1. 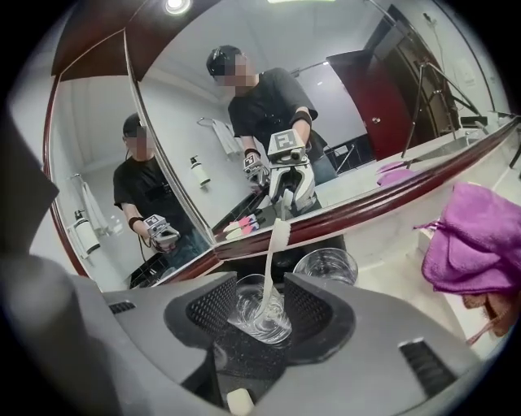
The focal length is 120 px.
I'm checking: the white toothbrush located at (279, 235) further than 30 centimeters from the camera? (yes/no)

No.

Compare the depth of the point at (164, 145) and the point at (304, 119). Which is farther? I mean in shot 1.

The point at (164, 145).

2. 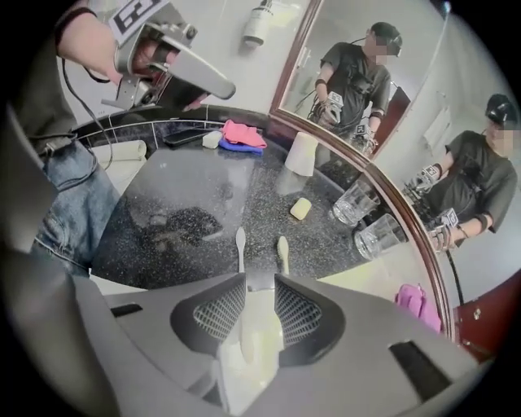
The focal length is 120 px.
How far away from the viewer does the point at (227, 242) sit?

18.0 centimeters.

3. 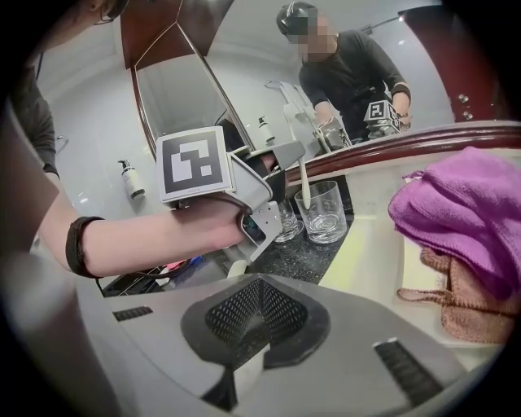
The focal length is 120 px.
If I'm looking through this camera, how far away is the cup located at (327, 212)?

18.4 centimeters.

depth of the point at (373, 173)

15.4 centimeters.

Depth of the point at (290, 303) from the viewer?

7.0 centimeters.

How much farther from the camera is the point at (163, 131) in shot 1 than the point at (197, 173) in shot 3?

41.2 centimeters.

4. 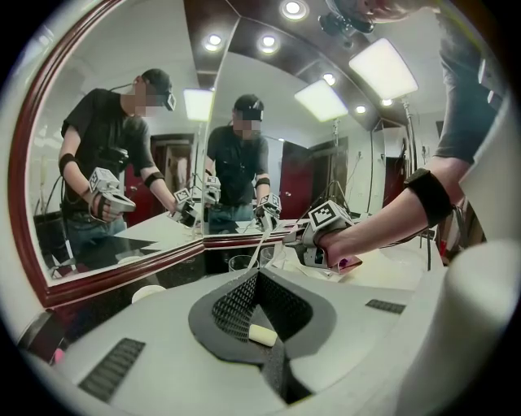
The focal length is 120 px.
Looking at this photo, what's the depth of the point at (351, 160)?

139.4 centimeters.

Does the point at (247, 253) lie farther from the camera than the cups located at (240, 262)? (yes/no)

Yes.

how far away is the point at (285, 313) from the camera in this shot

6.8 centimeters.

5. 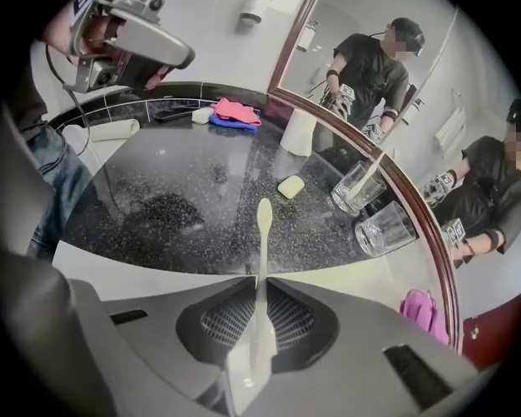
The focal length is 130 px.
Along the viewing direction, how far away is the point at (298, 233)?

17.7 centimeters.

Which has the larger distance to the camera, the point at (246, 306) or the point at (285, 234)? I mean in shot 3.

The point at (285, 234).

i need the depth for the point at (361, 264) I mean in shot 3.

13.1 centimeters.

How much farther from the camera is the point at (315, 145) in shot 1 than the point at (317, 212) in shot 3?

46.3 centimeters.

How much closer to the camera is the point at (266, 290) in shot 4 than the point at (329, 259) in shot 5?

7.6 centimeters.

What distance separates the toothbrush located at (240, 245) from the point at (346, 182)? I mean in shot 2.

38.9 centimeters.

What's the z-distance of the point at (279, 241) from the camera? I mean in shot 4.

42.3 centimeters.

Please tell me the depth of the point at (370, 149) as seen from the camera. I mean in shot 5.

24.8 centimeters.

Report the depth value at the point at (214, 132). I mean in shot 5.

28.1 centimeters.

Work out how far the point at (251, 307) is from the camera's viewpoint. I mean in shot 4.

8.8 centimeters.

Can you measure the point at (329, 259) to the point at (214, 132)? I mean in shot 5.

36.7 centimeters.

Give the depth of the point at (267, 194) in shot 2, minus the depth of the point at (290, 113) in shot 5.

-8.5 centimeters.

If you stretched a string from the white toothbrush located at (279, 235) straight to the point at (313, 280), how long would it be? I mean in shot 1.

5.1 centimeters.

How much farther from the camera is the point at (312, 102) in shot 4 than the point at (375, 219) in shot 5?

59.1 centimeters.

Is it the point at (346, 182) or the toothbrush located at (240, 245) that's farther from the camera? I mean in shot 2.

The point at (346, 182).

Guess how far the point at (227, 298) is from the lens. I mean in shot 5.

6.5 centimeters.

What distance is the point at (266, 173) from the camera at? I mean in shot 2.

31.4 centimeters.

